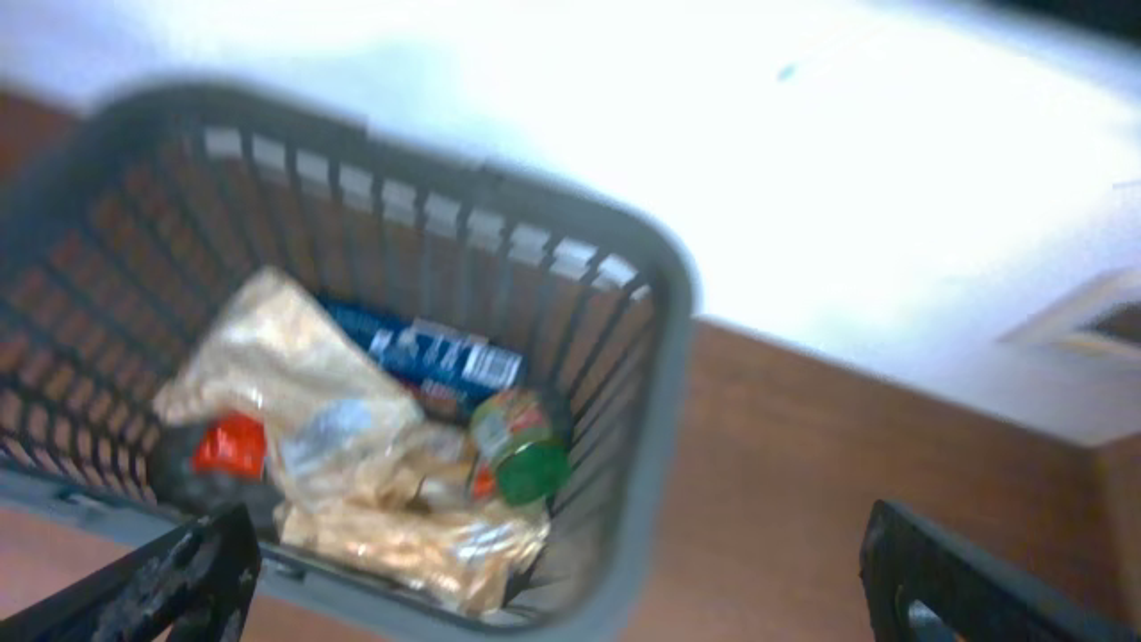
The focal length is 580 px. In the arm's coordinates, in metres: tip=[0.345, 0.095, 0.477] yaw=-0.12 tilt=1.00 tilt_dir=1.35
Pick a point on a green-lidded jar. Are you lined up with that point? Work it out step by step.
Green-lidded jar: at (517, 437)
Where the gripper would land, going straight down: below the picture
Error right in the picture ≈ 0.018 m
Error up in the picture ≈ 0.155 m
Picture right, in the arm's axes = (cos(yaw), sin(yaw)) = (cos(-0.12), sin(-0.12)) = (0.993, -0.120)
Picture up, in the arm's axes = (-sin(yaw), cos(yaw)) = (0.120, 0.993)
Move = error right × picture right + error up × picture up = 0.018 × (0.993, -0.120) + 0.155 × (0.120, 0.993) = (0.036, 0.152) m
New position = tip + move = (0.345, 0.095) + (0.036, 0.152) = (0.381, 0.247) m
Distance to move = √(0.036² + 0.152²) = 0.156 m
Lined up (within 0.02 m)? 0.156 ≥ 0.02, so no
